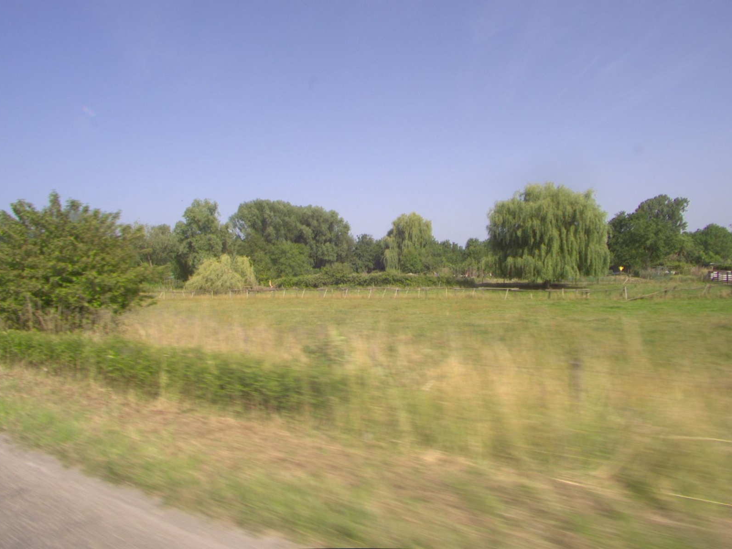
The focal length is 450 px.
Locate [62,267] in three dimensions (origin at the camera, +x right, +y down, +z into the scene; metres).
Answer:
(-6.95, -0.14, 10.11)

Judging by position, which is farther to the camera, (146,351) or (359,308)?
(359,308)

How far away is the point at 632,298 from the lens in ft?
141

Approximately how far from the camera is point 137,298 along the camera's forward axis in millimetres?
11274

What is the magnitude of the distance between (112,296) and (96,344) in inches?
151

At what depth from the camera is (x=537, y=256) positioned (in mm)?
55326

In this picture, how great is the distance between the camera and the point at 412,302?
4161 cm

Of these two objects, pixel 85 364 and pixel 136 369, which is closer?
pixel 136 369

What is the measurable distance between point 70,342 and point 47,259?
13.5ft

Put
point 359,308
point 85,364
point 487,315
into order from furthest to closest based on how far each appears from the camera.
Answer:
point 359,308
point 487,315
point 85,364

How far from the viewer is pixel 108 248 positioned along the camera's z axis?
1082 centimetres

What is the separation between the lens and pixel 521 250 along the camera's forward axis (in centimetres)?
5782

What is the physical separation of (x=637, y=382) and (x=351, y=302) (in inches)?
1461

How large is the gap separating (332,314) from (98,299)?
24.3 m

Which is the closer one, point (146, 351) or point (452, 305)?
point (146, 351)

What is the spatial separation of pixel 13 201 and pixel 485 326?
20.7m

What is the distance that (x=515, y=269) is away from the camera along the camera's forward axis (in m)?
58.5

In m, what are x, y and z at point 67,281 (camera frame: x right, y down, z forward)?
(-6.91, 0.16, 10.18)

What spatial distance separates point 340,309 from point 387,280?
33943 mm

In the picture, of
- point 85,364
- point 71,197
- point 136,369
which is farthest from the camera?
point 71,197

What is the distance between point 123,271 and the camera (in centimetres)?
1130

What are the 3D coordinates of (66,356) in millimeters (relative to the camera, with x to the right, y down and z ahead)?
(-5215, 1378, 7651)

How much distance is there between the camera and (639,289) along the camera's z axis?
51.2m
